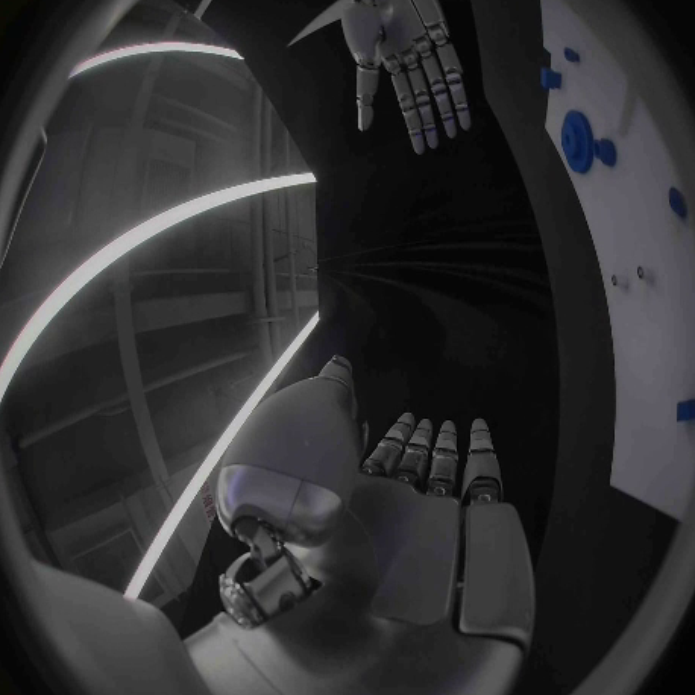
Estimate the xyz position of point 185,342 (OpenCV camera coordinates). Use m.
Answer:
(-1.610, -0.051, 1.715)

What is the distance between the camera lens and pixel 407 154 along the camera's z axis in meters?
0.97

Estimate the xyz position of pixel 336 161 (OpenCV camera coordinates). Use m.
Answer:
(-0.083, -1.021, 1.217)

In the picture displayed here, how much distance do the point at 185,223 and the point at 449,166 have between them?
226.2cm

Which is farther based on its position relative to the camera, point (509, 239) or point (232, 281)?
point (232, 281)

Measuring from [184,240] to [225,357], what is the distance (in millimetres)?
1059

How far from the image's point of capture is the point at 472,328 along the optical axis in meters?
0.71

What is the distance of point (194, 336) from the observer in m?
1.79

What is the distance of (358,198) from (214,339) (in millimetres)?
1817

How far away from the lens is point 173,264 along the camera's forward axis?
60.33 inches

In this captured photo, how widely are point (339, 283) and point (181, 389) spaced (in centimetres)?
182.7

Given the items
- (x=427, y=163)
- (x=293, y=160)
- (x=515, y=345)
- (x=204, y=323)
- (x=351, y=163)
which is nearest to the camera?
(x=515, y=345)

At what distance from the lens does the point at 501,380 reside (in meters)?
0.60

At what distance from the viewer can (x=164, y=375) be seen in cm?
151.6

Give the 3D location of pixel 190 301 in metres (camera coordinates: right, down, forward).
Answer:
(-1.411, -0.340, 1.550)

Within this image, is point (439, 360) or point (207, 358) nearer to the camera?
point (439, 360)

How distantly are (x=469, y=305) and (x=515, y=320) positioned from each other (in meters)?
0.19

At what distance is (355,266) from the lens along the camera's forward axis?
1.17 meters

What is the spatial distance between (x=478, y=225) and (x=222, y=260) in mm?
2344

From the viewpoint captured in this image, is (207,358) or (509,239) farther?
(207,358)

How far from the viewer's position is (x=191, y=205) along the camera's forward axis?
1.04 m

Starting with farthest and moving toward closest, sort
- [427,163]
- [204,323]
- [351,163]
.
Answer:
[204,323] → [351,163] → [427,163]

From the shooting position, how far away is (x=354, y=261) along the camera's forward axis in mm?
1184
